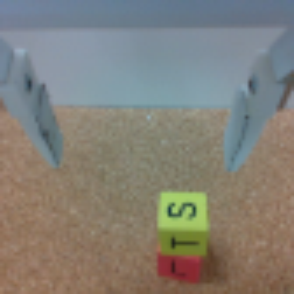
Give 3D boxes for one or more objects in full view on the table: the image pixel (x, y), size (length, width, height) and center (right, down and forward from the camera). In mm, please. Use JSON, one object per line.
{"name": "red letter cube", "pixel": [176, 267], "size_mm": [35, 8, 36], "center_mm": [26, 97, 296]}

